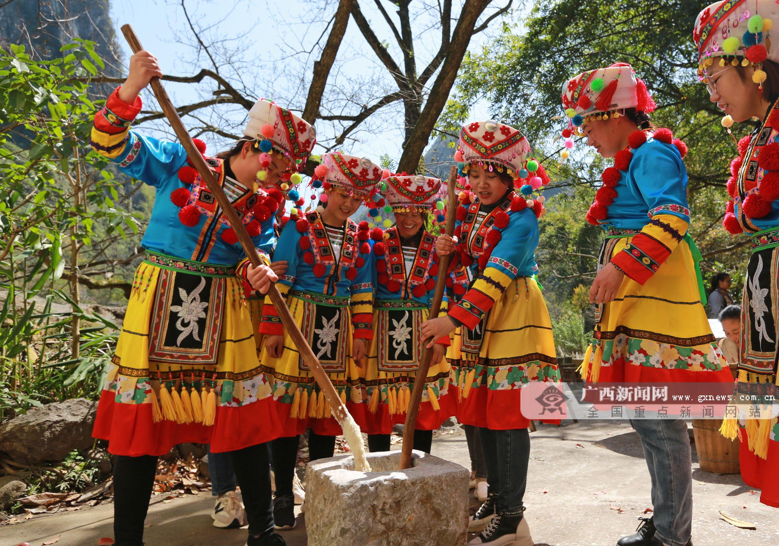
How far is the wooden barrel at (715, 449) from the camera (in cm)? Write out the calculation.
Endpoints: (715, 419), (715, 472)
Physical size ≈ 34.1 cm
Size in pixels = 472 - 419 = 53 px
Focal length ≈ 580 px
Distance from the camera = focal length · physical size / size in pixels = 580 · 34.1 / 53 = 373.2 cm
